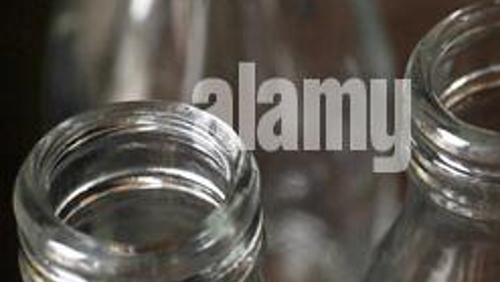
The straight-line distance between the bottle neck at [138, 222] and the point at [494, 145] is 60 millimetres.
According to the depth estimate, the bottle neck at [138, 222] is 504 millimetres from the camera.
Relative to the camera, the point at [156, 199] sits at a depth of 503 millimetres.
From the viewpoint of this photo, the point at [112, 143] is 498 millimetres away.
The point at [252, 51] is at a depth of 626 millimetres.
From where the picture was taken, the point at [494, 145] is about 492 millimetres away.
